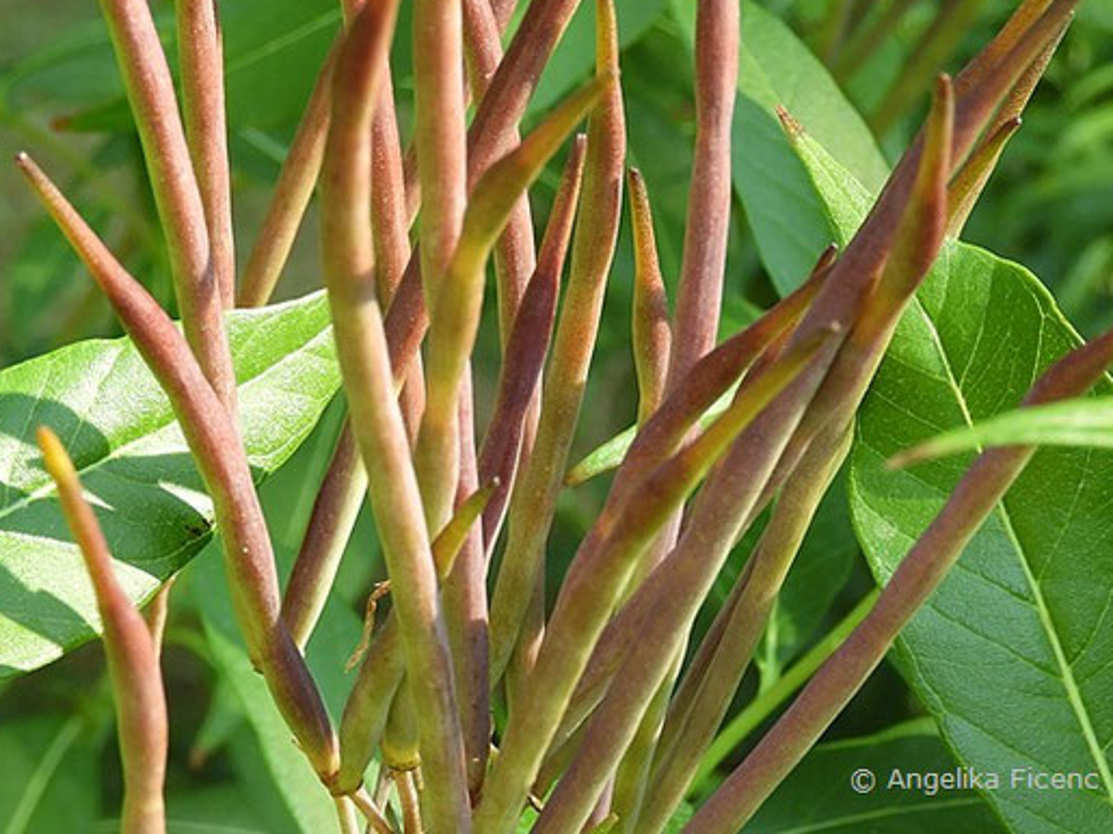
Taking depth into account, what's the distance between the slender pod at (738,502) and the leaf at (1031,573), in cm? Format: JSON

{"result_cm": 9}

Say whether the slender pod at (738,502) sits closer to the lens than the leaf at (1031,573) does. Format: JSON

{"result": true}

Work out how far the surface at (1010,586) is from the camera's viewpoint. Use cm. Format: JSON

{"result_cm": 39}

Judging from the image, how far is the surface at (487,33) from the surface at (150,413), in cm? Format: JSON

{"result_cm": 8}

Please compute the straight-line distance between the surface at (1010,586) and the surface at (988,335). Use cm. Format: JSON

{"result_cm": 4}

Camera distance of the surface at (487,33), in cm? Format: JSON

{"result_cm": 34}

